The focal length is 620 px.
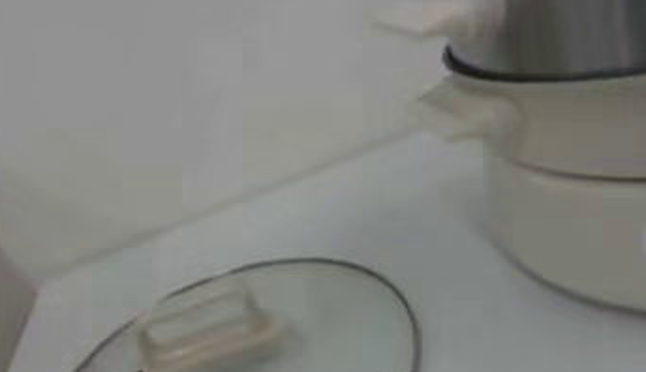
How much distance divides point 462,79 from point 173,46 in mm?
359

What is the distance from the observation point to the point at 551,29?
1.030 ft

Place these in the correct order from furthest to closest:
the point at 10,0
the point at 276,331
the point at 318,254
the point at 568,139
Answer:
the point at 10,0
the point at 318,254
the point at 276,331
the point at 568,139

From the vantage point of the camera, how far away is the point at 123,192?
2.226 ft

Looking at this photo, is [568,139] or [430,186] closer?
[568,139]

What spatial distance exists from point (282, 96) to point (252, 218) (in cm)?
13.9

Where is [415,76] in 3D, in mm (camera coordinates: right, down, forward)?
(99, -119, 709)

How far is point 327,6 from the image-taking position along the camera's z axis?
0.663m

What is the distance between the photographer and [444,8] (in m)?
0.341

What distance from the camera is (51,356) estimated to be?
520mm

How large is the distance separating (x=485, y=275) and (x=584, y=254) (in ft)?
0.295

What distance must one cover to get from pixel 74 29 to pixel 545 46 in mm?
472

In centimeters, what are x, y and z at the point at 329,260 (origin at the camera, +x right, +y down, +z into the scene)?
(0.4, 6.2, 51.9)

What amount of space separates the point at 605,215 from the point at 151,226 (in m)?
0.497

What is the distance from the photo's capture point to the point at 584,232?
1.177 feet

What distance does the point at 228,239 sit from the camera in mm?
626

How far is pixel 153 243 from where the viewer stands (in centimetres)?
67.8

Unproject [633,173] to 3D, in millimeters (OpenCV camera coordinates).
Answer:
(151, -5, 324)

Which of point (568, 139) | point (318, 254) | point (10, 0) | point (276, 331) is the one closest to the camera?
point (568, 139)

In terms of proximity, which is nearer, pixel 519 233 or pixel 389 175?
pixel 519 233

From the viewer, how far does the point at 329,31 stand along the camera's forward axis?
67.1cm

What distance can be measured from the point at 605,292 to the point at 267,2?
17.03 inches

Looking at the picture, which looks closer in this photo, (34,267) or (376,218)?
(376,218)
